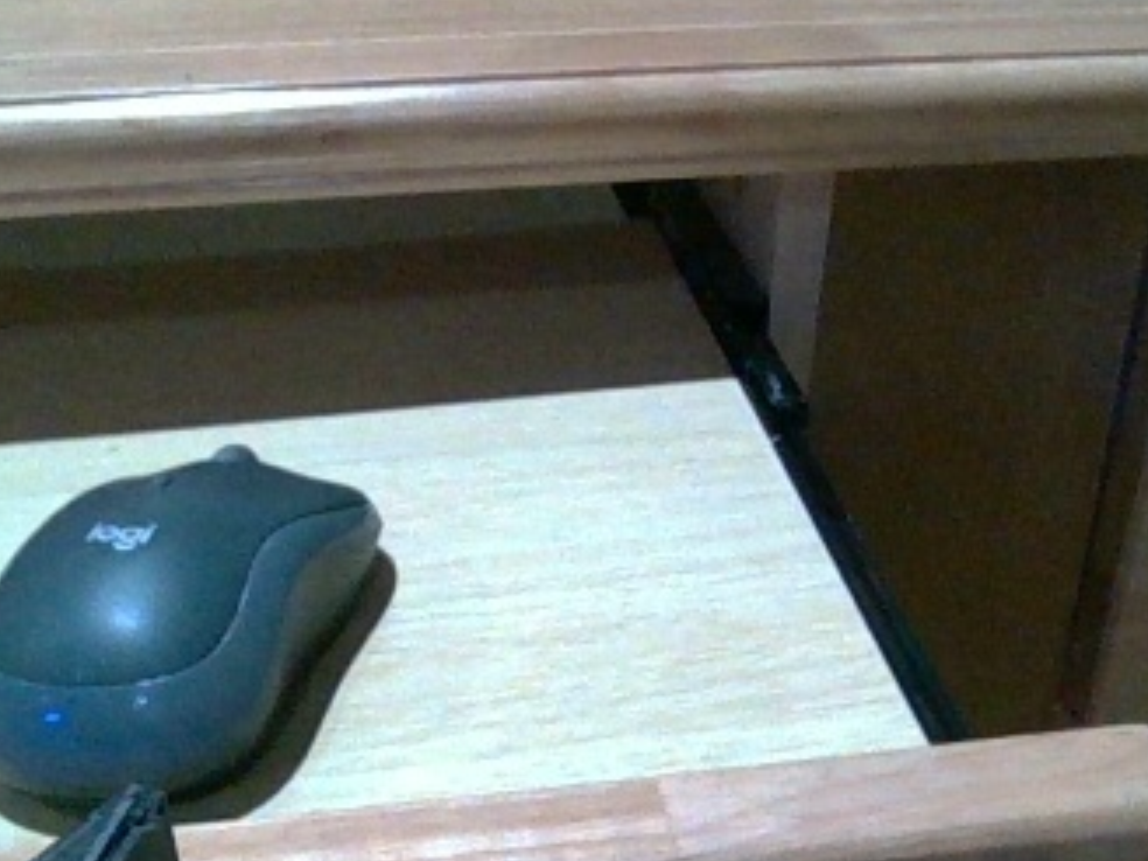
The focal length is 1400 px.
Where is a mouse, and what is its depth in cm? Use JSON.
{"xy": [166, 621], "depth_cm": 21.7}
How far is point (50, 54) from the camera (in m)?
0.348
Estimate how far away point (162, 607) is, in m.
0.219
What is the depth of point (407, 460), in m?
0.323
